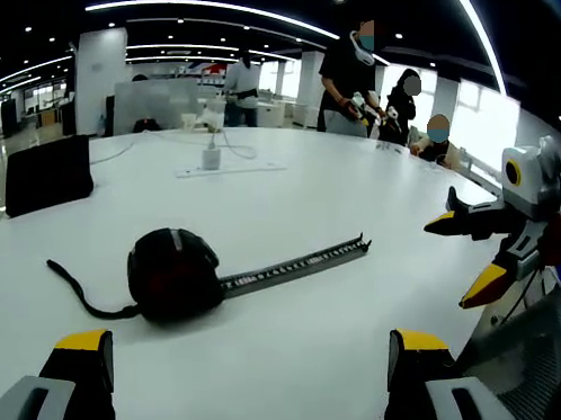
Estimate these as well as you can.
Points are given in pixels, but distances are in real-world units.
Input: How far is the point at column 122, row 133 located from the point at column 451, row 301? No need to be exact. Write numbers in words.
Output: One hundred thirty-five centimetres
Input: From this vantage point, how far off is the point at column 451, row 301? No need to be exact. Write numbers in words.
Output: Twenty-eight centimetres
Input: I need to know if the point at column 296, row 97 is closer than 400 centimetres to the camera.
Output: No
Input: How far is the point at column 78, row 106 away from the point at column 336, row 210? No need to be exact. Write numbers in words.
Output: Five hundred fifty-four centimetres
